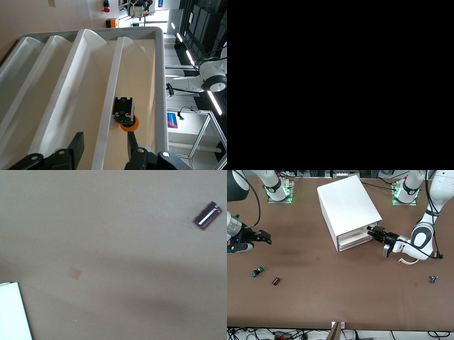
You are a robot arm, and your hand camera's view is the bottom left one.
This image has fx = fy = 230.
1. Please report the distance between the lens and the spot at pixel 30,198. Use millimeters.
561mm.
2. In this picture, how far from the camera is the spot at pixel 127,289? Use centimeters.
51.8cm.
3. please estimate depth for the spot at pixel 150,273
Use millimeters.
500mm.
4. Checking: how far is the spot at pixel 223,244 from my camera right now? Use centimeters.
45.3cm.
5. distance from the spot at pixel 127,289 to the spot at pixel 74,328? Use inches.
6.6in.
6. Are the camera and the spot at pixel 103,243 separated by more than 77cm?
No.
